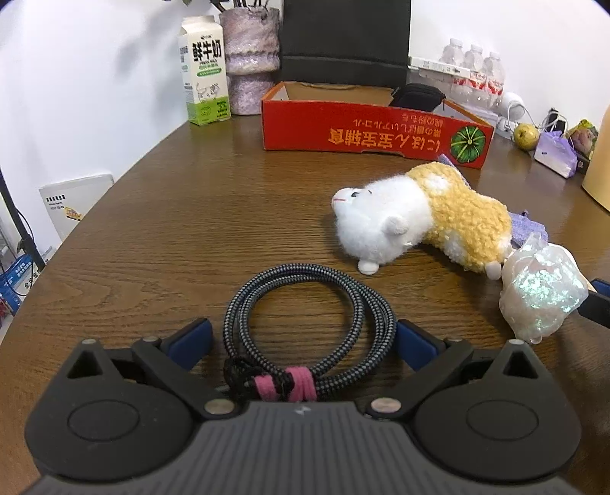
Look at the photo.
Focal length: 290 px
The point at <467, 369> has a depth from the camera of 8.1 centimeters.
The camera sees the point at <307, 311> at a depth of 16.9 centimeters.
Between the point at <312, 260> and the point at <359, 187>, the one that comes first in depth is the point at <312, 260>.
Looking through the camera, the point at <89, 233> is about 23.2 centimeters away.
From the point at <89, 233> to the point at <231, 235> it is 16.3 centimeters.
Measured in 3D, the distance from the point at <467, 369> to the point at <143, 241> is 24.6 centimeters.
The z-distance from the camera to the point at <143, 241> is 22.0 centimeters.
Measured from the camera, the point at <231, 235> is 22.6 centimeters away.
